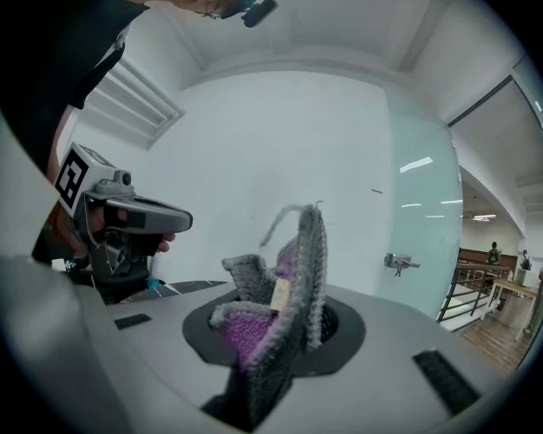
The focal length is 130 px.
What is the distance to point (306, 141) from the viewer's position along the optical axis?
79.7cm

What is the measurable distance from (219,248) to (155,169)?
120.7cm

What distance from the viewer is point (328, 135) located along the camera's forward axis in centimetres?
76.4

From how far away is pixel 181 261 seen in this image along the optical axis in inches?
38.51

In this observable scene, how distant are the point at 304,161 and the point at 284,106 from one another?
1.673ft

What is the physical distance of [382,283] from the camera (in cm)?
63.8

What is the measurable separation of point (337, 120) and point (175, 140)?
4.999 feet

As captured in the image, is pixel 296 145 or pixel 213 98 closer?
pixel 296 145

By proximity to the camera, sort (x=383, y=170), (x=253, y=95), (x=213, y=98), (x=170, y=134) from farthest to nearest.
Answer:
(x=170, y=134)
(x=213, y=98)
(x=253, y=95)
(x=383, y=170)

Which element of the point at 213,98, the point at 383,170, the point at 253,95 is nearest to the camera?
the point at 383,170

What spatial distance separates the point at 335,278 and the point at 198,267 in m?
1.01

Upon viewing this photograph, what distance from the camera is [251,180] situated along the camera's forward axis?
0.88 metres

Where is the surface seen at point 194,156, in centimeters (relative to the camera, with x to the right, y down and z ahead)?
(-68.2, -53.5, 100.3)

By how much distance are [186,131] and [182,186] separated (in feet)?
1.96

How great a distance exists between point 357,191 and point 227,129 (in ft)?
3.58

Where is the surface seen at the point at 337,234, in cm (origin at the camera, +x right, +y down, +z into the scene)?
(40.2, 10.7, 73.9)

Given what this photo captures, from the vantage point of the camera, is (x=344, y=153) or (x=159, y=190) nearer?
(x=344, y=153)

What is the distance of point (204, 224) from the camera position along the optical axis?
0.95 meters

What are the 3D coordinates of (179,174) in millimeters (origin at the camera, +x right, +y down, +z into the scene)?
(-845, -388, 1035)

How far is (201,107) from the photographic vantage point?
102.0 centimetres

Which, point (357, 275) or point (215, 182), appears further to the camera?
point (215, 182)

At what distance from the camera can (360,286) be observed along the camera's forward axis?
26.91 inches

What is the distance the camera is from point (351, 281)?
0.70m
